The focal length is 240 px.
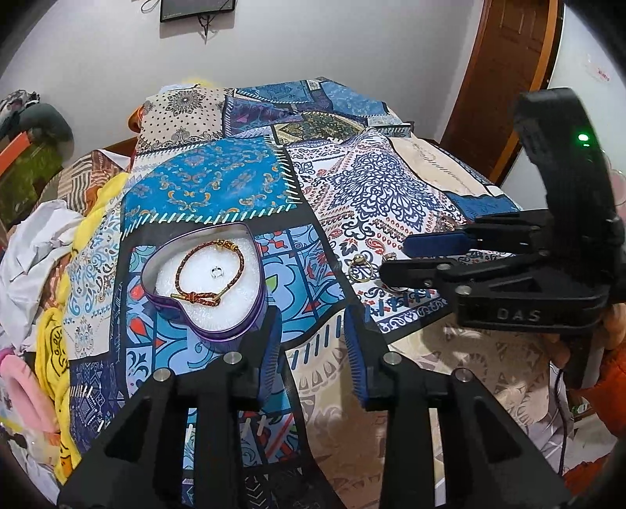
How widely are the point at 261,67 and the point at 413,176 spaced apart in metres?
1.355

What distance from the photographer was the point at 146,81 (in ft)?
2.770

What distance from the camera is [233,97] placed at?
54.6cm

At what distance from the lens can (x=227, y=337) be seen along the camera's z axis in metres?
0.140

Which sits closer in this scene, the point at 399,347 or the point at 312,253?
the point at 399,347

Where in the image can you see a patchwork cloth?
(371, 188)

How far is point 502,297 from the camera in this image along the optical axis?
0.074 meters

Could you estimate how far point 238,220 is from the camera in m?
0.250

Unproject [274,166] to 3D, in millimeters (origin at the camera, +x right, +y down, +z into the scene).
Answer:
(-51, -113, 300)

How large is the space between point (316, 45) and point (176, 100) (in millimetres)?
1145

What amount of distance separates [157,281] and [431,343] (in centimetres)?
20.0

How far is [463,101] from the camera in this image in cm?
150.5

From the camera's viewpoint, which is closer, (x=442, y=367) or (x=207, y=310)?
(x=442, y=367)

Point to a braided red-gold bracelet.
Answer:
[213, 270]

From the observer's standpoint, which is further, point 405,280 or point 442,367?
point 405,280

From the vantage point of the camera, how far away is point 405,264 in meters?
0.142

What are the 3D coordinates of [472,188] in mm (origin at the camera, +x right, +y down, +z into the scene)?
(261, -106, 325)

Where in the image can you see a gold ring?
[359,269]

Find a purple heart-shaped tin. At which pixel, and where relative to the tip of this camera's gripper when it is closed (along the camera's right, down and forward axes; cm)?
(250, 313), offset (-4.1, 0.5, 1.8)

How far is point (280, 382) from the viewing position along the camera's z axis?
5.56 inches

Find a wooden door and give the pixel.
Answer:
[504, 78]

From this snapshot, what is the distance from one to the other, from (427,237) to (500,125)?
1.953m
